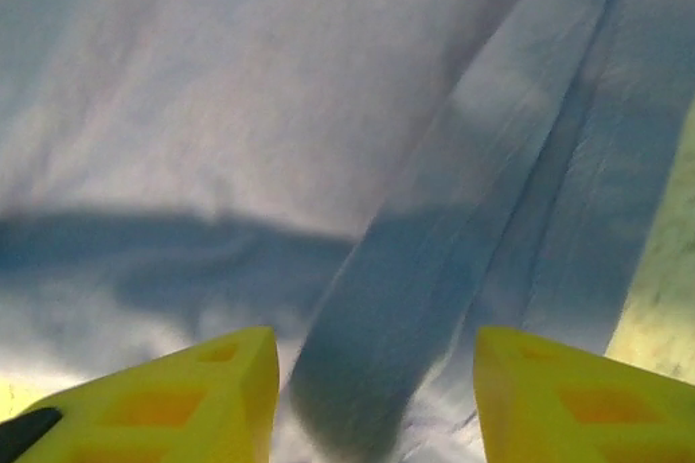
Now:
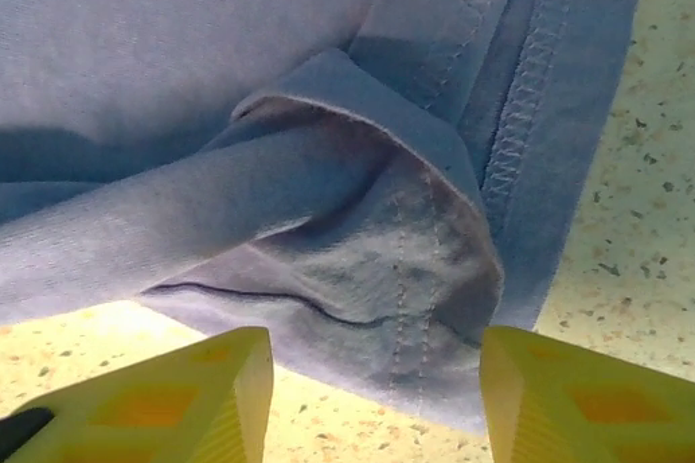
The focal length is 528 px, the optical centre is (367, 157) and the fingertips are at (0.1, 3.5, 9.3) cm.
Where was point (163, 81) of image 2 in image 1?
[268, 160]
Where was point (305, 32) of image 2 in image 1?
[384, 130]
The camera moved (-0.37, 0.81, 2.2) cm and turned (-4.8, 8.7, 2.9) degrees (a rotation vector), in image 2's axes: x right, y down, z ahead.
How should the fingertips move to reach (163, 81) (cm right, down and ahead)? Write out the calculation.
Same point in image 1: (268, 160)
Lens distortion: small
Corrected for the turn = (268, 160) rotated by (4.8, -8.7, -2.9) degrees = (181, 122)
Disparity in y = 122 - 81 = 41 px
Pixels from centre = 122 - 157 = -35 px
Depth = (focal length * move down - pixels from centre * move ahead) / disparity = (528 * 0.81 - (-35) * 2.2) / 41 = (427.68 - (-77)) / 41 = 504.68 / 41 = 12.3 cm
Right of the camera = (x - centre x) * depth / focal length = (163 - 367) * 12.3 / 528 = -4.8 cm
Down from the camera = (y - centre y) * depth / focal length = (81 - 157) * 12.3 / 528 = -1.8 cm
Offset = (right, down, depth) - fingertips = (-4.8, -1.8, 12.3) - (0.1, 3.5, 9.3) = (-4.9, -5.3, 3.0) cm
Between the fingers? no
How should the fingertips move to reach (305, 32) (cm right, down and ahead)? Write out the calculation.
Same point in image 1: (384, 130)
Lens distortion: small
Corrected for the turn = (384, 130) rotated by (4.8, -8.7, -2.9) degrees = (301, 86)
Disparity in y = 86 - 32 = 54 px
Pixels from centre = 86 - 157 = -71 px
Depth = (focal length * move down - pixels from centre * move ahead) / disparity = (528 * 0.81 - (-71) * 2.2) / 54 = (427.68 - (-156.2)) / 54 = 583.88 / 54 = 10.8 cm
Right of the camera = (x - centre x) * depth / focal length = (305 - 367) * 10.8 / 528 = -1.3 cm
Down from the camera = (y - centre y) * depth / focal length = (32 - 157) * 10.8 / 528 = -2.6 cm
Offset = (right, down, depth) - fingertips = (-1.3, -2.6, 10.8) - (0.1, 3.5, 9.3) = (-1.4, -6.1, 1.5) cm
Between the fingers? no
